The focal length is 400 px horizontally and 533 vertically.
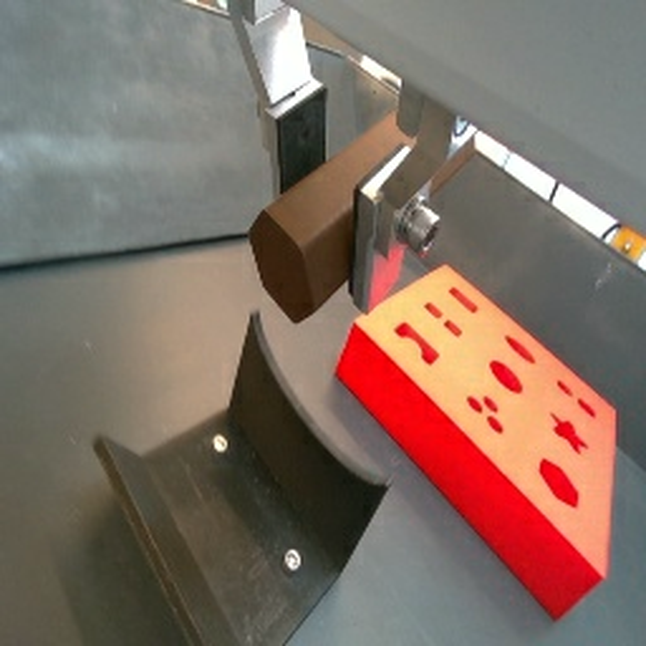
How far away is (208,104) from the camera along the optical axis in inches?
17.70

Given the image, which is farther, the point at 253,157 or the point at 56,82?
the point at 253,157

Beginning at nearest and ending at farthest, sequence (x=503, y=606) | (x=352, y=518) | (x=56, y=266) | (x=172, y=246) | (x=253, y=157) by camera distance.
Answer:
(x=352, y=518) < (x=503, y=606) < (x=56, y=266) < (x=172, y=246) < (x=253, y=157)

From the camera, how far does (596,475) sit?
34.0 cm

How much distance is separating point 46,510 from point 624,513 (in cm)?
51.7

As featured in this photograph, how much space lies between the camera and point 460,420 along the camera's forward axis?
1.040 feet

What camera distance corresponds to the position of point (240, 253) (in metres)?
0.45

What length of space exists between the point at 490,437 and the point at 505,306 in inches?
11.20

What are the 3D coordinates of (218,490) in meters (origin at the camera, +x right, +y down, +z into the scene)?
(-0.062, 0.080, 0.251)

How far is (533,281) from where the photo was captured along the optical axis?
21.11 inches

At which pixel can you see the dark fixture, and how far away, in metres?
(225, 498), 0.249 metres

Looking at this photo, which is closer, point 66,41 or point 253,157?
point 66,41

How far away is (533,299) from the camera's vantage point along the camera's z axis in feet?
1.76

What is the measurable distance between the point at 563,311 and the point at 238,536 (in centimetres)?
48.2

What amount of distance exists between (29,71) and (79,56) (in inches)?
1.77

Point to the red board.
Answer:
(495,447)

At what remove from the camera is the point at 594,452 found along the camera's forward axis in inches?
14.24

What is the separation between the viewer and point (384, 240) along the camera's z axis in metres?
0.11

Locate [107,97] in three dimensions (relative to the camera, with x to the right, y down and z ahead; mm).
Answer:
(-197, -160, 369)
